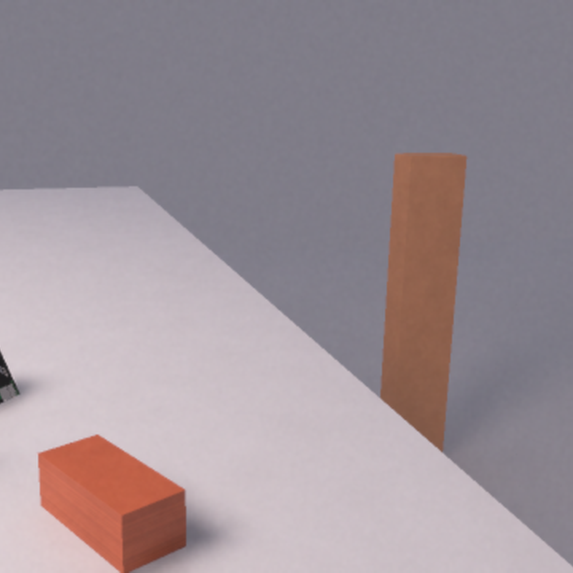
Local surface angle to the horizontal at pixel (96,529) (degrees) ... 90
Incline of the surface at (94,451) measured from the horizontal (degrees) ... 0
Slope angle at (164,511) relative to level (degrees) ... 90
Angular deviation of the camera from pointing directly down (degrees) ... 75
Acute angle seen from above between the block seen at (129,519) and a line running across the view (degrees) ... 46
